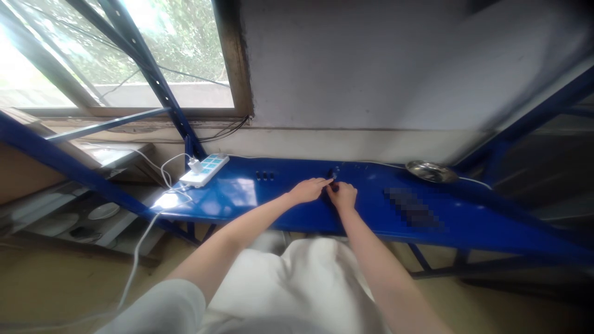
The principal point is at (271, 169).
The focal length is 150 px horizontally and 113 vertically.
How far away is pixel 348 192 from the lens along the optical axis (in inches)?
16.59

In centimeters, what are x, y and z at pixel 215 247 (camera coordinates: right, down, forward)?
(-8.6, 15.9, 22.2)

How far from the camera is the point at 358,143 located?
62.2 cm

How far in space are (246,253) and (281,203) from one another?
0.750 feet

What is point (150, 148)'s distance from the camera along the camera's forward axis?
0.749m

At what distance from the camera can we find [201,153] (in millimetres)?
712

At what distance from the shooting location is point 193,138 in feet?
2.106

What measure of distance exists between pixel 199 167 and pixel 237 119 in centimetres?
29.9

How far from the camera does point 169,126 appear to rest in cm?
64.9

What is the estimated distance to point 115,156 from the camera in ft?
2.013

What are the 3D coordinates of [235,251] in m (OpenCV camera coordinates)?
(-0.065, 0.191, 0.255)

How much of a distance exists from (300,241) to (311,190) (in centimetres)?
17.3

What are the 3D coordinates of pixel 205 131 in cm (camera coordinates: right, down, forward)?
(-29.6, -21.7, 64.2)

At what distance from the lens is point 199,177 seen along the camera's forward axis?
1.780 feet

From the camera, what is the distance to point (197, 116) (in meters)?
0.607
